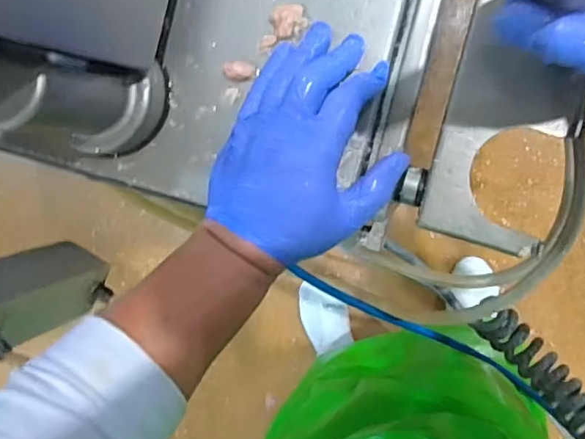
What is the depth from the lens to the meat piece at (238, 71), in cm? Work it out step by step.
Edge pixels: (222, 71), (257, 71)
Real size across the line of sight ≈ 2.5 cm
Size in the image = 257 − 222 = 35 px
Focal length ≈ 540 px
Depth = focal length × real size / size in the image = 540 × 2.5 / 35 = 38.6 cm
